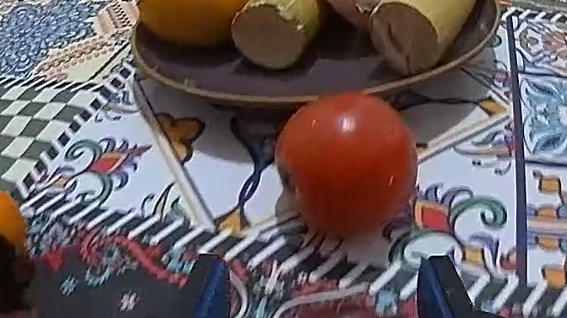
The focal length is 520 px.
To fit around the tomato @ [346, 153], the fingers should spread 4cm.
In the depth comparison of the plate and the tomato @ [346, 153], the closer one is the tomato.
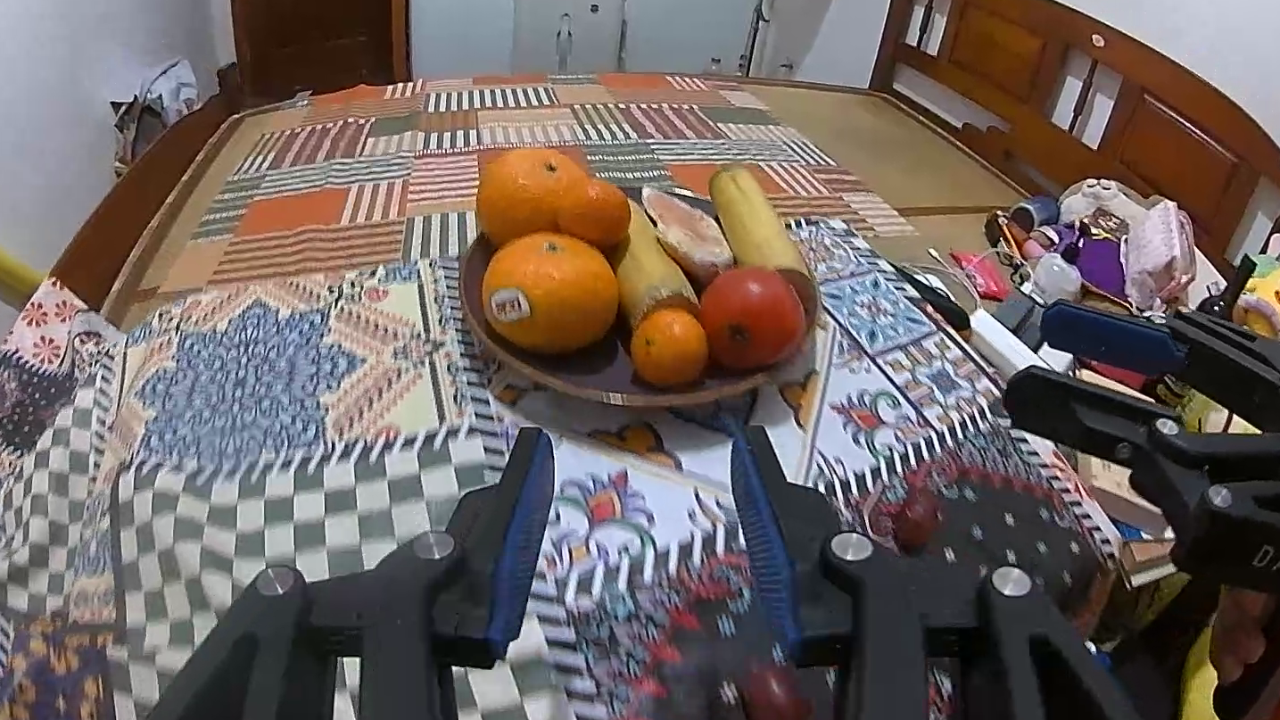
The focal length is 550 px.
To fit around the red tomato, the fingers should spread 4cm.
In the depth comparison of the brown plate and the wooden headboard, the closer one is the brown plate.
